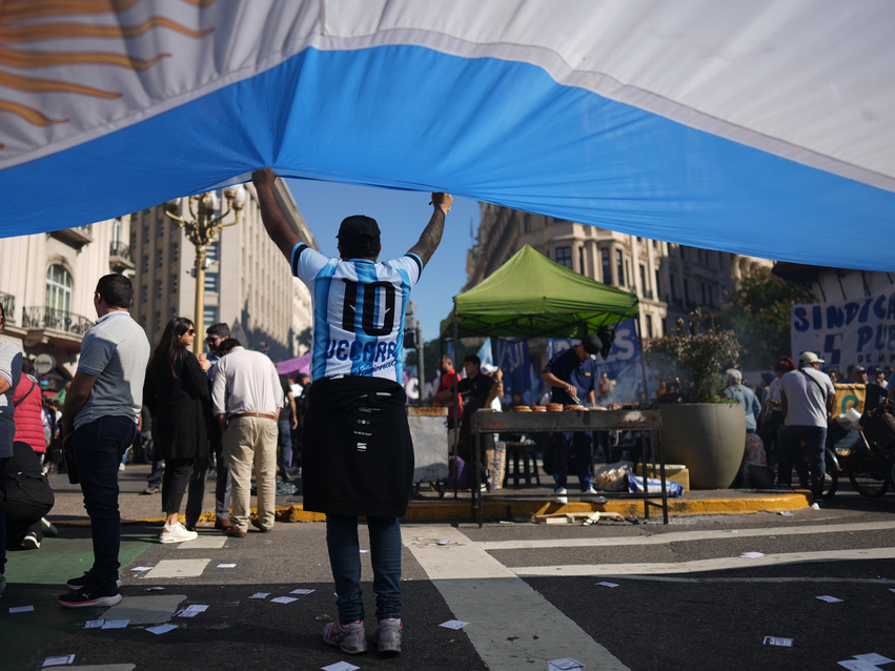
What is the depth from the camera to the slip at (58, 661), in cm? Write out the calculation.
Opposite edges: (42, 662), (74, 658)
Real span across the view ≈ 12.4 cm
Span in pixels = √((74 - 42)² + (662 - 658)²) = 32 px
Focal length ≈ 720 px
Distance from the camera = focal length × real span / span in pixels = 720 × 12.4 / 32 = 279.0 cm
